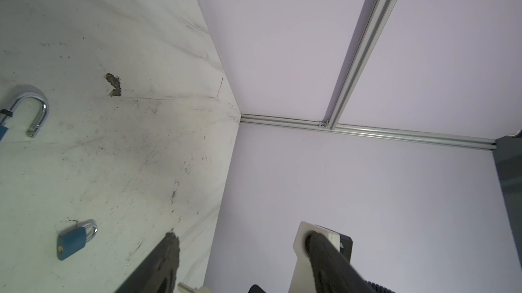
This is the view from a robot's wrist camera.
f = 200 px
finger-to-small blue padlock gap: 9.9 in
